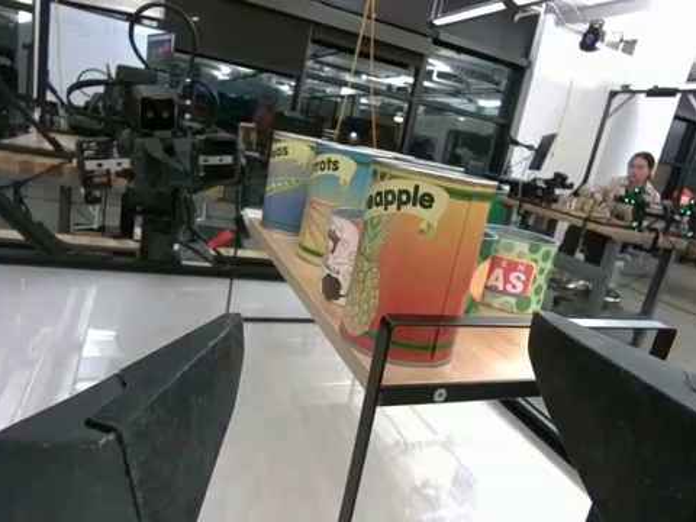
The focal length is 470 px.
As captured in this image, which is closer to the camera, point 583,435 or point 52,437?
point 52,437

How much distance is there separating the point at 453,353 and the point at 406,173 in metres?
0.106

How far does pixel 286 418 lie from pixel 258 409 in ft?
0.089

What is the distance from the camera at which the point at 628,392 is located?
74mm

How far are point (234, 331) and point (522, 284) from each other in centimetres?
32.0

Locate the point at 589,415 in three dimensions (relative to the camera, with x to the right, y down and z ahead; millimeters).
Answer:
(44, 28, 84)

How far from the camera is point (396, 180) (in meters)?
0.259

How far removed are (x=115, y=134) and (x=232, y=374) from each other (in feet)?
1.757

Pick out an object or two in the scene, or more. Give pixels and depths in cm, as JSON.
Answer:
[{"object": "pineapple can", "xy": [418, 261], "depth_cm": 26.0}]

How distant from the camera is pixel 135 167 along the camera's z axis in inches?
21.23

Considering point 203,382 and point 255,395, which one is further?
point 255,395

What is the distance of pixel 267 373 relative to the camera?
0.486 meters

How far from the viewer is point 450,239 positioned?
259 millimetres

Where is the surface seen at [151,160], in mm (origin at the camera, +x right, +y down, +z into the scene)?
(-219, -112, 531)

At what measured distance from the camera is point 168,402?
0.071 meters

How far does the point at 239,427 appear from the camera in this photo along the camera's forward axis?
40.0 cm

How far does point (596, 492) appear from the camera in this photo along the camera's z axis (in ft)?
0.276

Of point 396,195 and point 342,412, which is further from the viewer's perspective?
point 342,412
